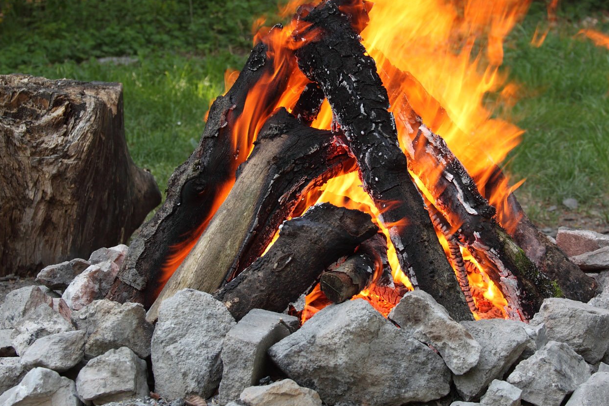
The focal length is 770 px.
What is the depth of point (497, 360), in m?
2.39
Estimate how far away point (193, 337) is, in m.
2.45
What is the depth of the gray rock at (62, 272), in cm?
343.9
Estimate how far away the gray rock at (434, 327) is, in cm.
241.8
